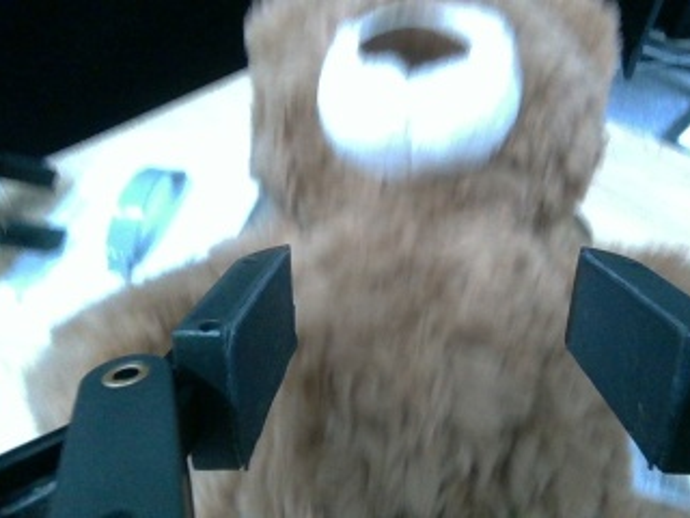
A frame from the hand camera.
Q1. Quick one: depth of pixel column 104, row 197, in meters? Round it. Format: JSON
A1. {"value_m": 0.44}

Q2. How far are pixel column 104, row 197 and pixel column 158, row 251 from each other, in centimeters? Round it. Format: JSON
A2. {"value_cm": 9}

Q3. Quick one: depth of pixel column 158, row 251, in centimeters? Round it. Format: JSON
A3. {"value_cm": 39}

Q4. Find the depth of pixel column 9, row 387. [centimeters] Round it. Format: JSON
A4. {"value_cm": 32}

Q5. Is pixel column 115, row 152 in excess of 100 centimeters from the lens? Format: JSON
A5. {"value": false}

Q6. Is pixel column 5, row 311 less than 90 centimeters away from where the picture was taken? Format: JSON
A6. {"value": true}

